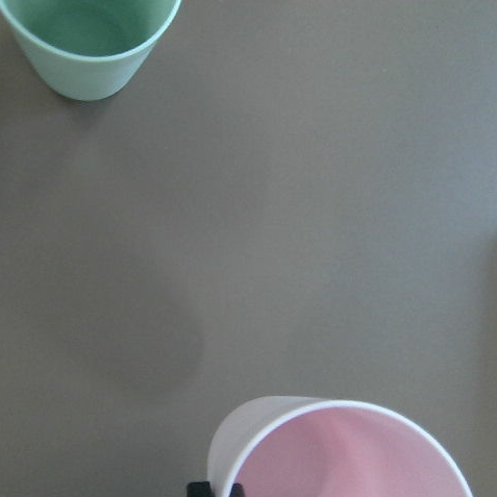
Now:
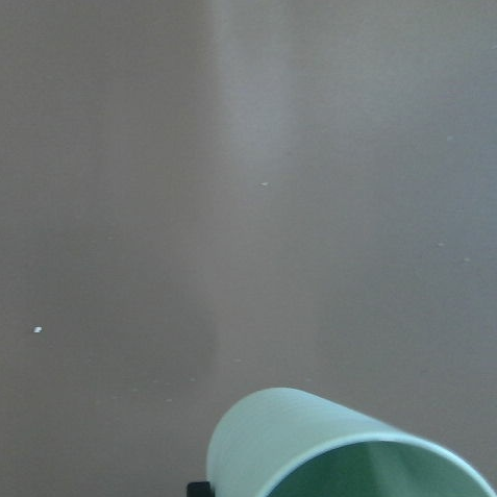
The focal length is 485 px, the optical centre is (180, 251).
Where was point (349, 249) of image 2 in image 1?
out of view
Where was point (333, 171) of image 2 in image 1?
out of view
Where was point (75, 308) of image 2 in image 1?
out of view
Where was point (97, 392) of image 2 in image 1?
out of view
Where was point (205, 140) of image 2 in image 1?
out of view
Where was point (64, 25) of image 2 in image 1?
out of view
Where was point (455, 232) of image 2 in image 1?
out of view
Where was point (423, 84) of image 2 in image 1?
out of view
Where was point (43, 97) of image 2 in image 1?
out of view
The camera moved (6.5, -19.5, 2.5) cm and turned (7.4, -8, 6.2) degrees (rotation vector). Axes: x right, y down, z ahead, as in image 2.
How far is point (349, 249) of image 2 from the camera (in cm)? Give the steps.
Match in image 1: out of view, so can't triangulate
Depth by eye ≈ 28.0 cm
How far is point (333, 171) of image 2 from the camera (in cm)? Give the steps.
Match in image 1: out of view, so can't triangulate
Depth by eye ≈ 28.7 cm
